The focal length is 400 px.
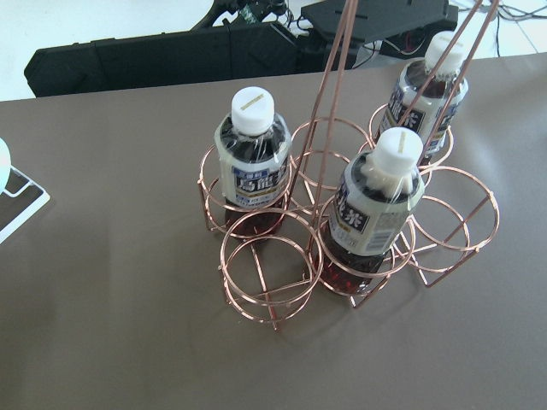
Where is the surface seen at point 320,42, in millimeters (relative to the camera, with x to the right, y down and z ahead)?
(73, -262, 630)

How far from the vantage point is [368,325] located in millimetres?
425

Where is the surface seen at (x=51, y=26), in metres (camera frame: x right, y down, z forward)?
(-0.433, -0.352, 0.771)

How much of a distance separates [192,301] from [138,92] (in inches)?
12.33

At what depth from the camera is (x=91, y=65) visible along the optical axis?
1.829 feet

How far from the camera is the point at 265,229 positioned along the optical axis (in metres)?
0.430

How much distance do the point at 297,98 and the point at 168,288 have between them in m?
0.318

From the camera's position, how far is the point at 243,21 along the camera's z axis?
67.4 centimetres

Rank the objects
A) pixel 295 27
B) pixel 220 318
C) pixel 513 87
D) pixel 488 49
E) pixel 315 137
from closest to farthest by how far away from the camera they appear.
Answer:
pixel 220 318 → pixel 315 137 → pixel 513 87 → pixel 295 27 → pixel 488 49

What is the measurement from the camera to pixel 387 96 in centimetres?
58.6

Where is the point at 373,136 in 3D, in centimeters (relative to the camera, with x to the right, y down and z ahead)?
(13.7, -9.8, 54.8)

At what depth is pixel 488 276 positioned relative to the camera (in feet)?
1.507

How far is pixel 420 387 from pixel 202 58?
514 millimetres

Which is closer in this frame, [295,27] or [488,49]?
[295,27]

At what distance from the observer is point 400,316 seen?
0.431 metres

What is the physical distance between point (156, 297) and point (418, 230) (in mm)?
313

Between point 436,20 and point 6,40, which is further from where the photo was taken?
point 6,40

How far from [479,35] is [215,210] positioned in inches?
12.55

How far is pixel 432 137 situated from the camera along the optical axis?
37.9 centimetres

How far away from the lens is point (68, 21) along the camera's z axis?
0.780 meters

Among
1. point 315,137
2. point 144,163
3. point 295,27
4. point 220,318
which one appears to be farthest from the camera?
point 295,27

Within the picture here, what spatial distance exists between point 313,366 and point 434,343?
0.132 m

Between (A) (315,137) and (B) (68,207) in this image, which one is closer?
(B) (68,207)
